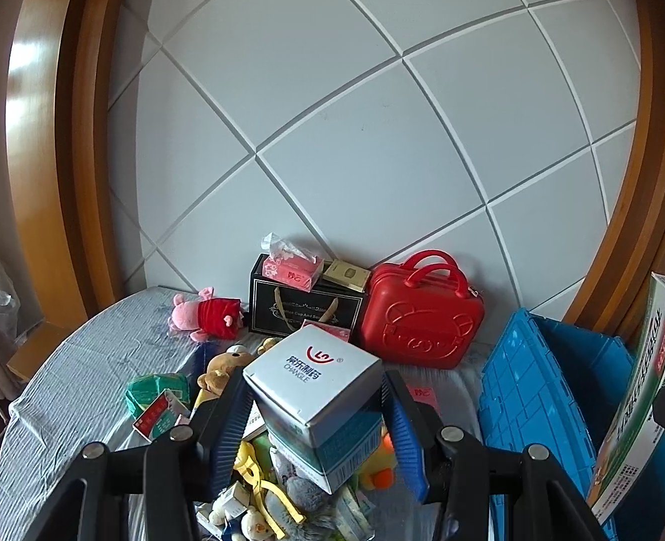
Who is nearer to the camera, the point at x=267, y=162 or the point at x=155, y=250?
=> The point at x=267, y=162
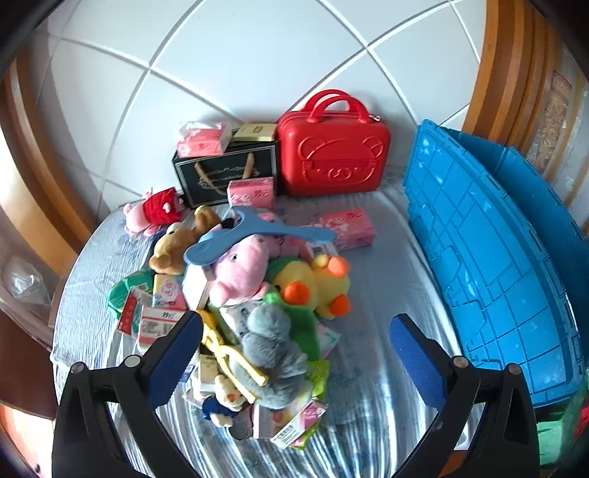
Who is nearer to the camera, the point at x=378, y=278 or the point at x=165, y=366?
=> The point at x=165, y=366
